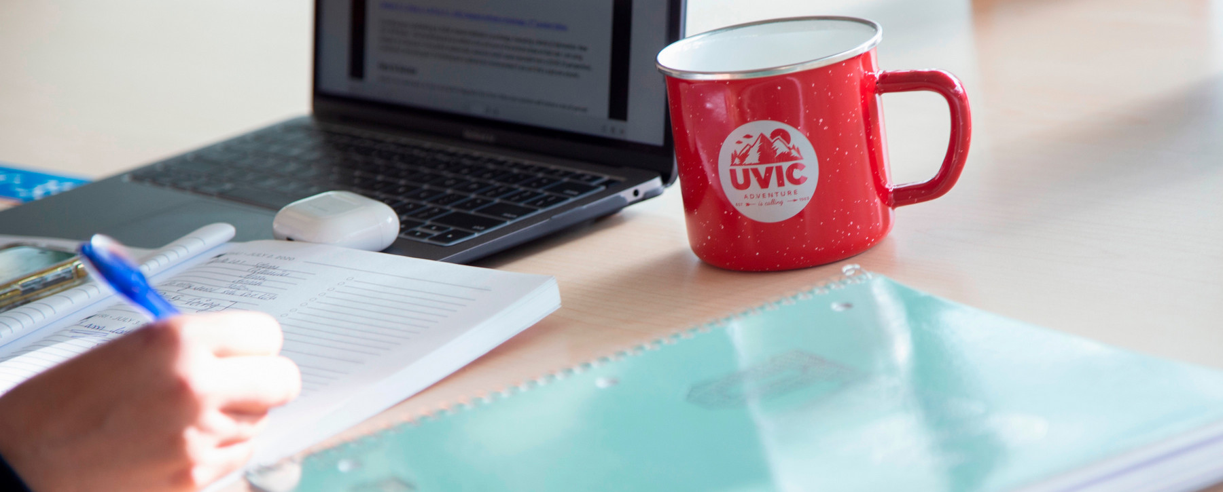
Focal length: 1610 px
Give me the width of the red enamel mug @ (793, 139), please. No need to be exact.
~5 in

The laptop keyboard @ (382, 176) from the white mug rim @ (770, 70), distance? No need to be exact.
~11 in

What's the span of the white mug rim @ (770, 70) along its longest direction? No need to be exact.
~4 in

